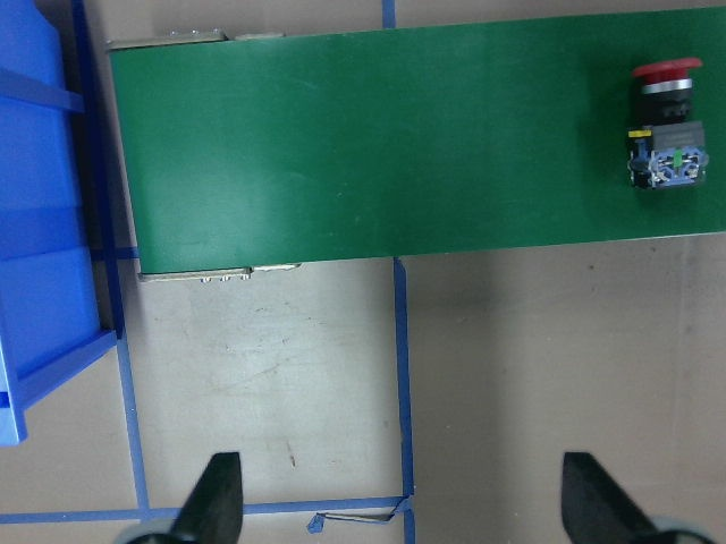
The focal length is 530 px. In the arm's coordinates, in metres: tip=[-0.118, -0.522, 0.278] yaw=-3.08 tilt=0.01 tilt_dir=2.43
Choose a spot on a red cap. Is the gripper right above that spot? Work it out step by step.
Red cap: at (666, 70)
Where the gripper would land: (380, 301)
Offset right in the image ≈ 0.183 m
Offset up in the image ≈ 0.162 m
Image right, in the arm's axes = (cos(yaw), sin(yaw)) = (cos(-3.08), sin(-3.08)) = (-0.998, -0.062)
Image up, in the arm's axes = (-sin(yaw), cos(yaw)) = (0.062, -0.998)
Move = offset right × image right + offset up × image up = 0.183 × (-0.998, -0.062) + 0.162 × (0.062, -0.998) = (-0.173, -0.173) m
New position = tip + move = (-0.118, -0.522) + (-0.173, -0.173) = (-0.291, -0.695) m
Length of the move = √((-0.173)² + (-0.173)²) = 0.245 m
Lined up (within 0.02 m)? 0.245 ≥ 0.02, so no
